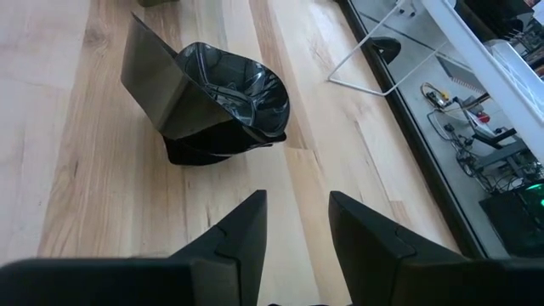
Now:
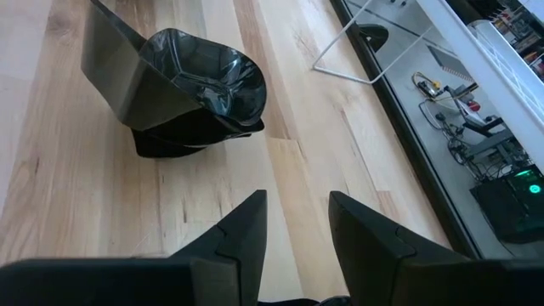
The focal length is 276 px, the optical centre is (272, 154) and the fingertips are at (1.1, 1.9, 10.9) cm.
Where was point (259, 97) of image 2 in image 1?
[284, 110]
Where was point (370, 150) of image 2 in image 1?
[383, 161]
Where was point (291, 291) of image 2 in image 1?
[308, 296]
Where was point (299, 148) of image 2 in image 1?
[315, 157]
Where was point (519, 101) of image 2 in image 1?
[535, 117]
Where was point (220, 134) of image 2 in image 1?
[245, 144]
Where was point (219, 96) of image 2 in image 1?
[244, 107]
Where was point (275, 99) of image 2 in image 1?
[293, 110]
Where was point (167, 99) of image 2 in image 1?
[202, 111]
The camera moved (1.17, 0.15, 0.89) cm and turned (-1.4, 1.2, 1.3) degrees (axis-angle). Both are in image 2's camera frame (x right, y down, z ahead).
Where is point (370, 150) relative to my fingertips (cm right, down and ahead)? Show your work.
Match in image 1: (383, 161)
Lens distortion: small
Corrected for the turn = (383, 161) rotated by (1.4, -1.2, -1.3) degrees = (376, 152)
Shift in x = 376 - 370 = 6 px, too small to triangulate
Depth by eye ≈ 34.6 cm
Right of the camera = (x - centre x) · depth / focal length = (370 - 272) · 34.6 / 276 = 12.3 cm
Down from the camera = (y - centre y) · depth / focal length = (150 - 154) · 34.6 / 276 = -0.5 cm
Offset = (right, down, depth) - fingertips = (12.3, -0.5, 34.6) - (1.1, 1.9, 10.9) = (11.2, -2.4, 23.7) cm
Is that point where the fingertips would close? no
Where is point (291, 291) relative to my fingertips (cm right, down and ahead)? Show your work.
Match in image 1: (308, 296)
Lens distortion: small
Corrected for the turn = (308, 296) rotated by (1.4, -1.2, -1.3) degrees = (305, 286)
Shift in x = 305 - 291 = 14 px
Pixels from centre = 305 - 272 = 33 px
Depth = (focal length · move right - pixels from centre · move ahead) / shift = (276 · 1.17 - 33 · 0.89) / 14 = (322.92 - 29.37) / 14 = 293.55 / 14 = 21.0 cm
Right of the camera = (x - centre x) · depth / focal length = (291 - 272) · 21.0 / 276 = 1.4 cm
Down from the camera = (y - centre y) · depth / focal length = (291 - 154) · 21.0 / 276 = 10.4 cm
Offset = (right, down, depth) - fingertips = (1.4, 10.4, 21.0) - (1.1, 1.9, 10.9) = (0.3, 8.5, 10.1) cm
Is that point where the fingertips would close? no
